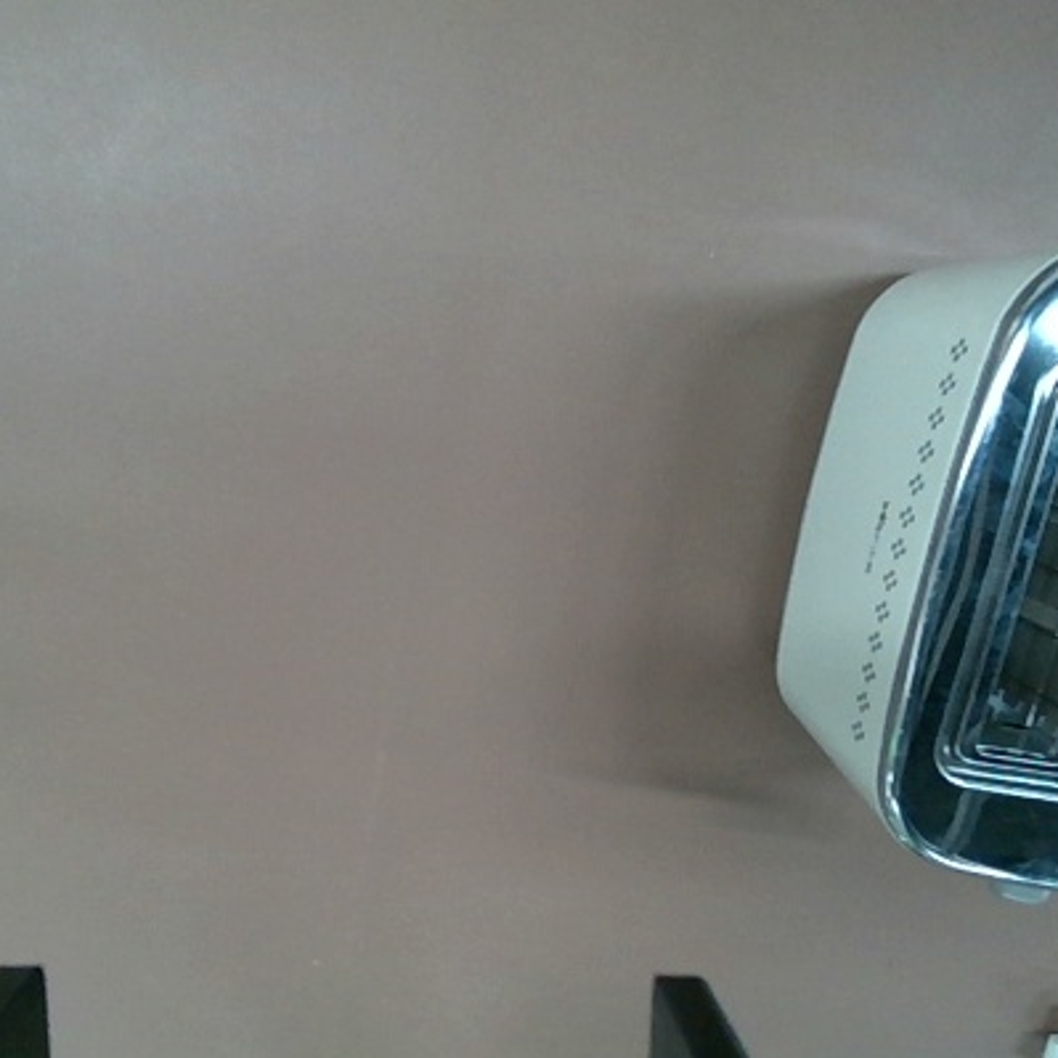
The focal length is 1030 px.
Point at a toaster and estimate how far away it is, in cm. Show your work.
Pixel: (1022, 632)
Edges: (1022, 261), (1022, 894)
Size in the image = 894 - 261 = 633 px
Actual size ≈ 24.9 cm
Depth = focal length · actual size / size in the image = 1030 · 24.9 / 633 = 40.5 cm
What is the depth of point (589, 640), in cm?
58.0
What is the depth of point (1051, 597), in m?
0.409
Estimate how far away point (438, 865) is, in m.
0.623
